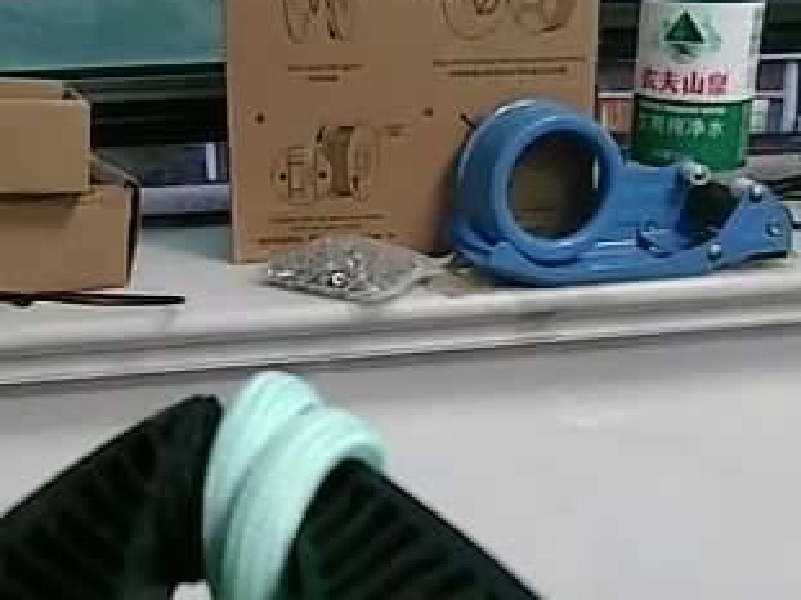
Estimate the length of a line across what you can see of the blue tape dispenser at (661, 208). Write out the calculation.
Actual span ≈ 11.2 cm
Edge pixels: (452, 182), (792, 225)
Apparent span = √((792 − 452)² + (225 − 182)²) = 343 px
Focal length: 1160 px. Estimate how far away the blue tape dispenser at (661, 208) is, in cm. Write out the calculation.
Depth = focal length × actual span ÷ apparent span = 1160 × 11.2 ÷ 343 = 37.9 cm
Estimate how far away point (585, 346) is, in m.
0.388
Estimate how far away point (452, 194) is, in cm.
42.0
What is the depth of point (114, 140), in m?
0.554
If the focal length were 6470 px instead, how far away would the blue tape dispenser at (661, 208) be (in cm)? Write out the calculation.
Depth = focal length × actual span ÷ apparent span = 6470 × 11.2 ÷ 343 = 211.3 cm
